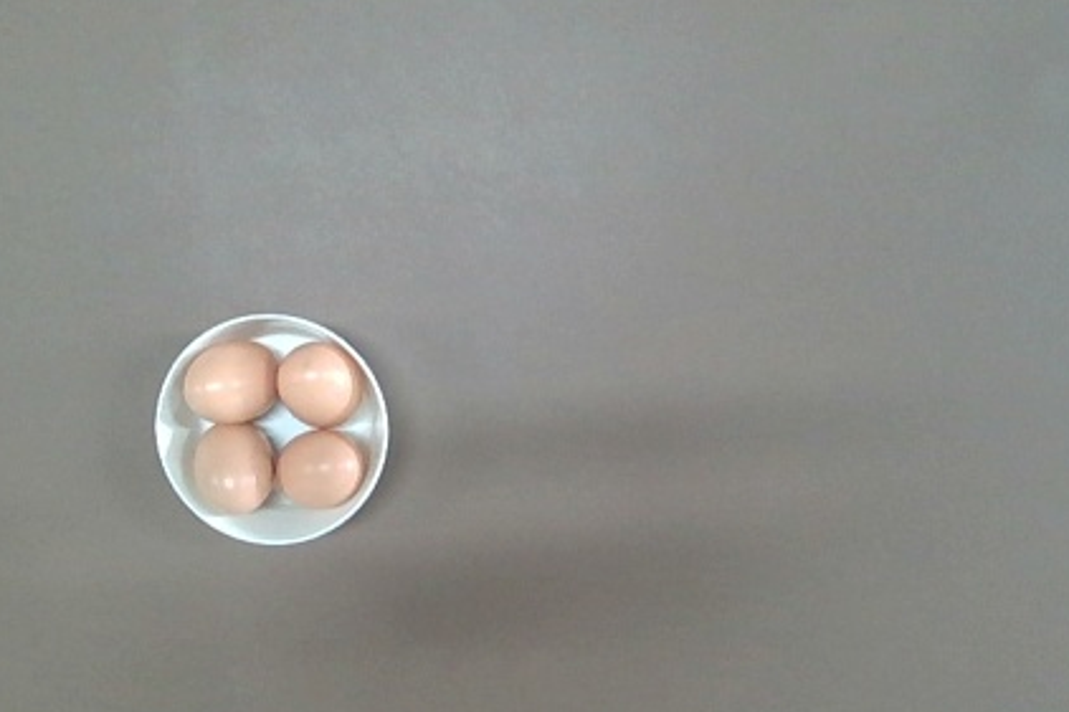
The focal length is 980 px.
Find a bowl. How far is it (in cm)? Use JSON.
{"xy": [279, 520], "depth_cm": 52.2}
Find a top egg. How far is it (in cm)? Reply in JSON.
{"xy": [317, 381], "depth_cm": 49.5}
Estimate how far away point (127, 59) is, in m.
0.521
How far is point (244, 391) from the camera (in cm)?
49.7
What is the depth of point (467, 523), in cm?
55.5
